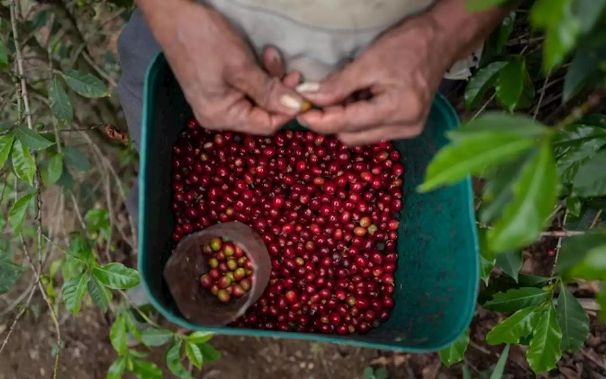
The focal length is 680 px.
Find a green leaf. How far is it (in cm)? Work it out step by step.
Location: (472, 157)
Edge pixels: (417, 188), (532, 140)
Size in pixels = sqrt((532 - 417)**2 + (188 - 140)**2) = 125 px
Actual size ~ 10.0 cm
Depth = focal length * actual size / size in pixels = 680 * 10.0 / 125 = 54.4 cm
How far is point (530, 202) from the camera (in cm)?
54.3
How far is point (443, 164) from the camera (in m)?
0.544
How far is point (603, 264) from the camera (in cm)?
54.1
